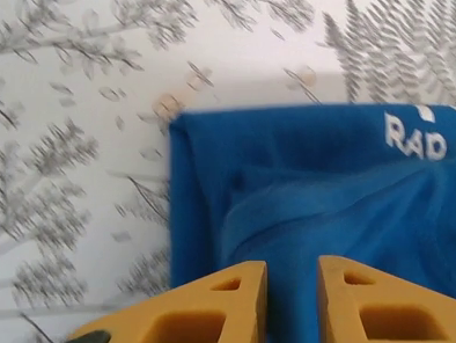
* **finger-to-blue cloth at pixel [439, 216] gap:** 90 millimetres
